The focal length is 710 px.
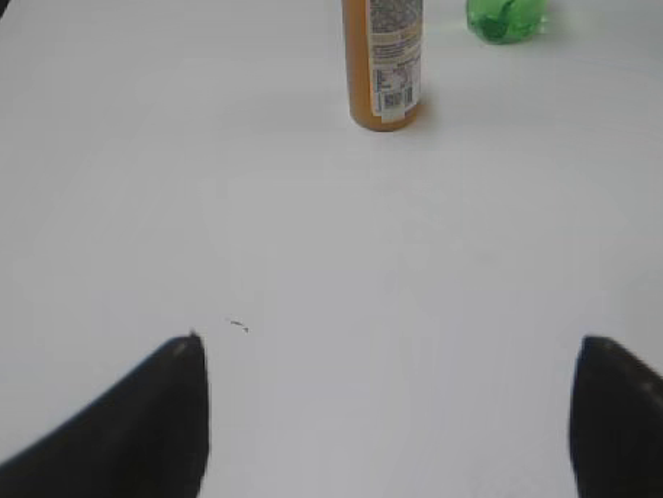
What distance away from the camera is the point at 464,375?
14.91 inches

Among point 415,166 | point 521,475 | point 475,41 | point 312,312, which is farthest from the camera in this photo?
point 475,41

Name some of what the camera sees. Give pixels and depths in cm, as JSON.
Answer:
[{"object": "bottle", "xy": [382, 19], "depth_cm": 42.5}]

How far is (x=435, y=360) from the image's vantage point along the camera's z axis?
1.264 ft

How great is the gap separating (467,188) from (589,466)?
36.4 centimetres

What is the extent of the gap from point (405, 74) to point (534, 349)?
0.645 ft

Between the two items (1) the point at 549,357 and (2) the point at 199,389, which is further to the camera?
(1) the point at 549,357

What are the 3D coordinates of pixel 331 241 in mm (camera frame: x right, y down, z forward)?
(0, -5, 441)

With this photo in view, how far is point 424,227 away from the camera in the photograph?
444mm

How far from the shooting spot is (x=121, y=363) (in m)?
0.40

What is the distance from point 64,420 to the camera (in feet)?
1.24

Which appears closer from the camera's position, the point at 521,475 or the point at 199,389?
the point at 199,389

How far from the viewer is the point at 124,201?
1.541 ft

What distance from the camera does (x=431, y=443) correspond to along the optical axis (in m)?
0.36

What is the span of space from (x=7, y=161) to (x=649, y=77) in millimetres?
464

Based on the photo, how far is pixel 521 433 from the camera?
357 millimetres

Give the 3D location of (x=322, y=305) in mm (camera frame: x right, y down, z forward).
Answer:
(-5, 32, 412)

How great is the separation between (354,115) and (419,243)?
119 millimetres
